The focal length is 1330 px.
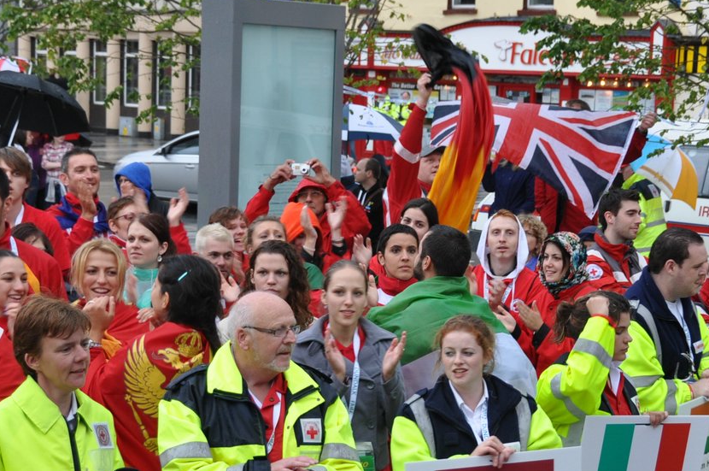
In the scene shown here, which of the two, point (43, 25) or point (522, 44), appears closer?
point (43, 25)

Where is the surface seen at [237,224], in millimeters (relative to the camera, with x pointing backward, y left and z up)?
(-8229, 716, 66)

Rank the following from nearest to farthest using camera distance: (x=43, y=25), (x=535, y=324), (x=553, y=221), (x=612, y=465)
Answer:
(x=612, y=465) → (x=535, y=324) → (x=553, y=221) → (x=43, y=25)

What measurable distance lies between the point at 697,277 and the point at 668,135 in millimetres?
9747

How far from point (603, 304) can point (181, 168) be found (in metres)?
19.8

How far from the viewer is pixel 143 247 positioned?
6859 mm

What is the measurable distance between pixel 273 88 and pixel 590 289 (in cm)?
379

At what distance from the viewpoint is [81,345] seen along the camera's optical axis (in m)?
4.44

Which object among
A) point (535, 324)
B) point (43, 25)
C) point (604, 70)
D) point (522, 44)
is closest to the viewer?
point (535, 324)

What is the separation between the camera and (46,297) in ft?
14.9

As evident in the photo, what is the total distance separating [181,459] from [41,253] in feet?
8.78

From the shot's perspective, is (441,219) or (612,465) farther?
(441,219)

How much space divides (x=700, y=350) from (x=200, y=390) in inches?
110

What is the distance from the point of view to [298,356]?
5598mm

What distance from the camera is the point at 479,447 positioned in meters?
4.95

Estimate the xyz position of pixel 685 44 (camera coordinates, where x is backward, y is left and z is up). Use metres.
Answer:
(-17.06, -4.26, 2.46)

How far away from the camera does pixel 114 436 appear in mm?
4850

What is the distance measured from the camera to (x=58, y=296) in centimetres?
696

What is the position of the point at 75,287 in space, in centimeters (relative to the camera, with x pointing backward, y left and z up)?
(-648, 135, -25)

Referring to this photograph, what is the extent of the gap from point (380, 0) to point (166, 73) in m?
5.75

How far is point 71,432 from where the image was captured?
4438mm

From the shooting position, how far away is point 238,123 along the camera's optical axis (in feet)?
32.5

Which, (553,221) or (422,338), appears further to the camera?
(553,221)
